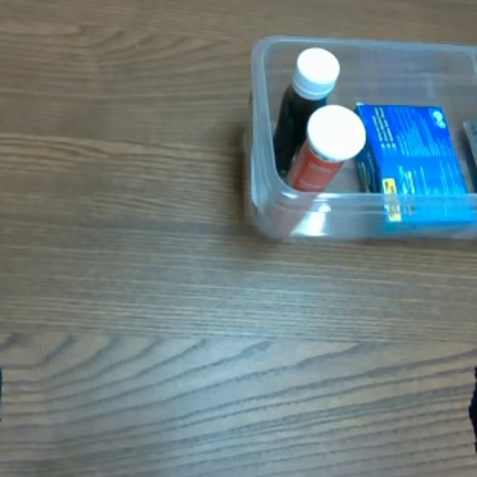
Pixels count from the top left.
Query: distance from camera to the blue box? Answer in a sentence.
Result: Its depth is about 40.5 cm.
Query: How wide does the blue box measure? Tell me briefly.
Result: Roughly 8.2 cm.
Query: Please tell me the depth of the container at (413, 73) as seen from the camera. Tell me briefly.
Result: Around 39.8 cm.
